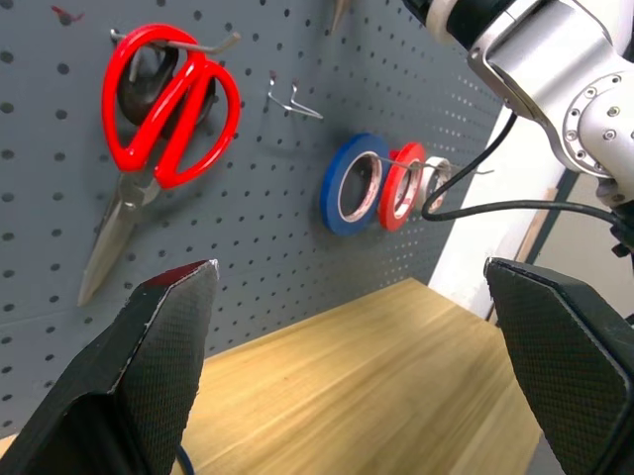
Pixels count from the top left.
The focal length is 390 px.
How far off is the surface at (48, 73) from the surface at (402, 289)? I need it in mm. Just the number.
592
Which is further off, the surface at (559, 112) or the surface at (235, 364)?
surface at (235, 364)
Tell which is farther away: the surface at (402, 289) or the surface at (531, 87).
surface at (402, 289)
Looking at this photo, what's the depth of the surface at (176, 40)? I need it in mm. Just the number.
204
